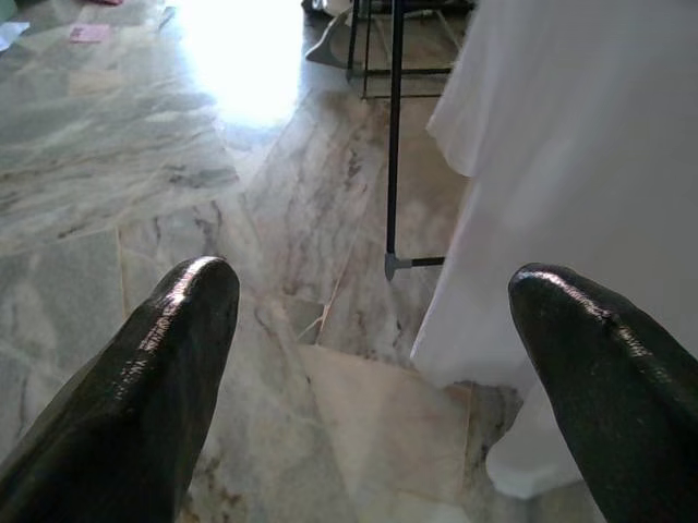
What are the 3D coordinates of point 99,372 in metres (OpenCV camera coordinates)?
(-0.035, 0.016, 0.061)

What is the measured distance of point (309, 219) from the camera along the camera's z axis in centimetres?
110.1

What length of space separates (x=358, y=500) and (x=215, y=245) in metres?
0.622

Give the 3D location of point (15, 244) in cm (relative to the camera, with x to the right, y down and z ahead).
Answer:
(-77.0, -3.4, 100.6)

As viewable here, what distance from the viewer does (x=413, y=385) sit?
0.854m

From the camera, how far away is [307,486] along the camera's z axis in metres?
0.732

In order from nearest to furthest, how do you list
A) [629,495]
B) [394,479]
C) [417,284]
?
1. [629,495]
2. [394,479]
3. [417,284]

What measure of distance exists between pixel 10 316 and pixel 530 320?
3.593 ft

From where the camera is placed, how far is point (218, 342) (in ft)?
0.298

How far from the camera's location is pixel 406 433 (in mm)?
798

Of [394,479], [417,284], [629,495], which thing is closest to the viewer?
[629,495]

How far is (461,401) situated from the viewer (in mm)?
841

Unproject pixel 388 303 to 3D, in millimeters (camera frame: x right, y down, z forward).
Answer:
(74, 95, 963)

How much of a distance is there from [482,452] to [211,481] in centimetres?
46.7

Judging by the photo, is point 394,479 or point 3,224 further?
point 3,224

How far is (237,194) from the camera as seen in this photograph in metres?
1.141

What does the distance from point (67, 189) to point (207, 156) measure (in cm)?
35.7

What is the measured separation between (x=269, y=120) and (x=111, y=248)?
600 mm

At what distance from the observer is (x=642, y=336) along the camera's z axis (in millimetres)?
69

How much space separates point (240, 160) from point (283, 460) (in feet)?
2.616

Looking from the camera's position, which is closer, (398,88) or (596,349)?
(596,349)

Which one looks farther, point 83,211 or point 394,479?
point 83,211

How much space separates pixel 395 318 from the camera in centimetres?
94.1
